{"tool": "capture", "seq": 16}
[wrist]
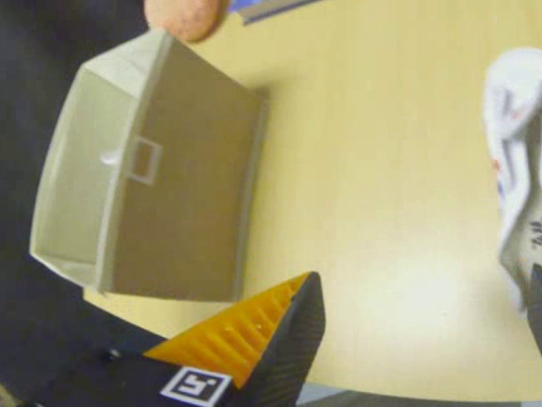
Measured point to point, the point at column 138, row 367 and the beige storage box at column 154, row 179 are 0.30 metres apart.
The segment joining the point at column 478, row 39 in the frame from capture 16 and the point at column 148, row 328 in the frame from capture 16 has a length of 0.58 metres.
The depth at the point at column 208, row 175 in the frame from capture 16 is 0.43 metres.
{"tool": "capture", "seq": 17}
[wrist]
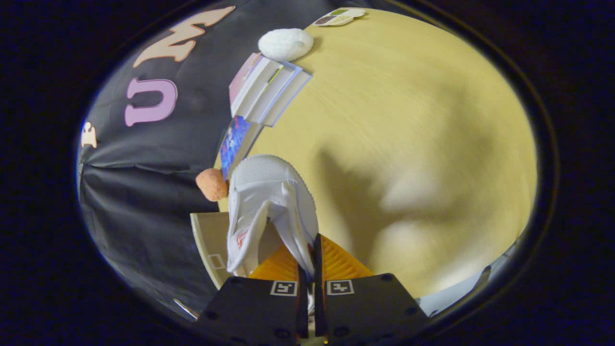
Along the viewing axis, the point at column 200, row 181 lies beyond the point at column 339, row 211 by 0.29 metres.
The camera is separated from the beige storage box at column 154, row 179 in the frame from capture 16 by 0.37 metres.
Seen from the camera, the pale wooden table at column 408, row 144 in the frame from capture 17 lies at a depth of 0.16 metres.
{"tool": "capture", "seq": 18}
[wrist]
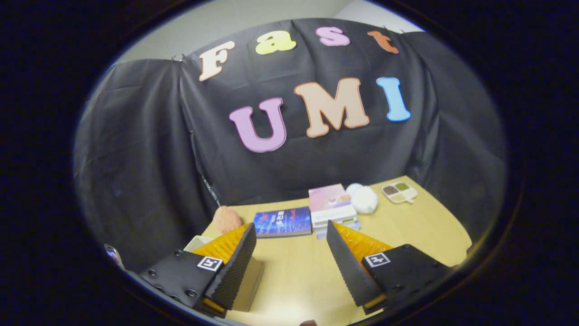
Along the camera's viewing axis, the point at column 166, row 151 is 0.62 metres out.
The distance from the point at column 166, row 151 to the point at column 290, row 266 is 0.89 metres.
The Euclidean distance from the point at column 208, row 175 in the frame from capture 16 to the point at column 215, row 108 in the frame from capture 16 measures 0.08 metres.
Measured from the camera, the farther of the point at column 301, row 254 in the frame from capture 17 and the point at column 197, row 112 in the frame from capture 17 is the point at column 197, row 112 in the frame from capture 17.
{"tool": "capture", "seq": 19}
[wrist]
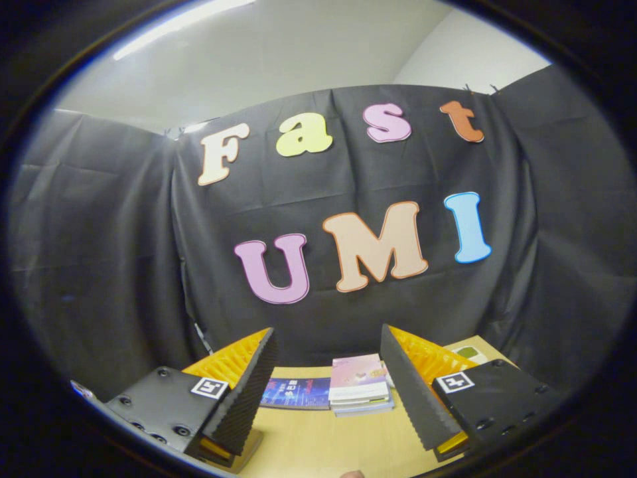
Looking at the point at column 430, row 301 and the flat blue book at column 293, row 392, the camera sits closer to the flat blue book at column 293, row 392.
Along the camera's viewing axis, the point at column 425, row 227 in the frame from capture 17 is 0.14 metres out.
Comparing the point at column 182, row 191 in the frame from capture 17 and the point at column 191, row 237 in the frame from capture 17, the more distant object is the point at column 182, row 191 in the frame from capture 17.
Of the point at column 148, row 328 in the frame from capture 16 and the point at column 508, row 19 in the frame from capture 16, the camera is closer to the point at column 508, row 19 in the frame from capture 16.
